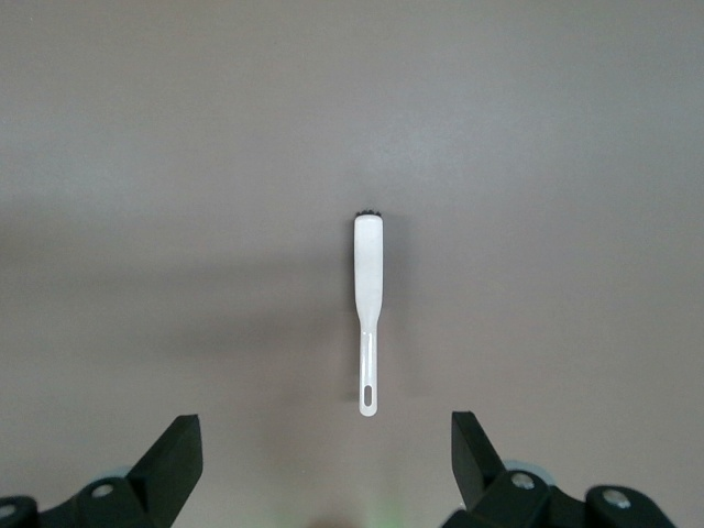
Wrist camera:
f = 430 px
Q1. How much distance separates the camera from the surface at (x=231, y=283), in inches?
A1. 25

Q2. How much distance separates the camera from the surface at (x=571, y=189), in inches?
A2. 24

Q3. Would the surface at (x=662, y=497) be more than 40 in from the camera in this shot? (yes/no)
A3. No.

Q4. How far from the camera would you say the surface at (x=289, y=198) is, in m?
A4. 0.62

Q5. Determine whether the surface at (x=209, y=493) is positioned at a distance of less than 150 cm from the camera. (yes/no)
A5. Yes.

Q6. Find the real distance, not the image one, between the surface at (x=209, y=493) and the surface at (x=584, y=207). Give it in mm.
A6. 746

